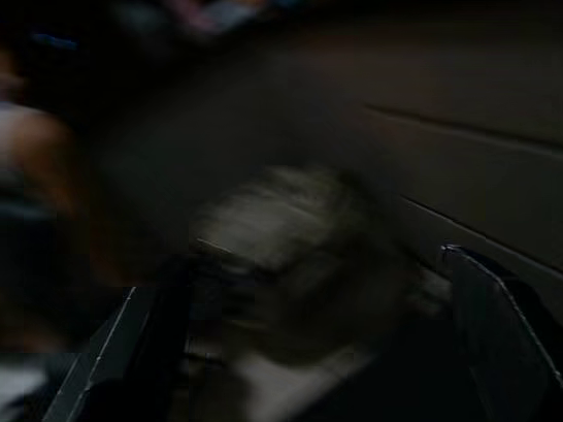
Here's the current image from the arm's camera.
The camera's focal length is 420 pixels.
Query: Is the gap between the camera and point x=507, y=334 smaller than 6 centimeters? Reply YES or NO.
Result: NO.
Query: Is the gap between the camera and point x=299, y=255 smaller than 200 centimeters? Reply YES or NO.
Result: YES.
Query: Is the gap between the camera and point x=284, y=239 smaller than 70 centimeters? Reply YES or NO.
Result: NO.
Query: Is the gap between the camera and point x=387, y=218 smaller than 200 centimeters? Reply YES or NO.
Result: YES.
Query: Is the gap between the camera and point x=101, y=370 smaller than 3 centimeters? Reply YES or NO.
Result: NO.
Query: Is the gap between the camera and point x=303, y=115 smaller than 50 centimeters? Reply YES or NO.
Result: NO.
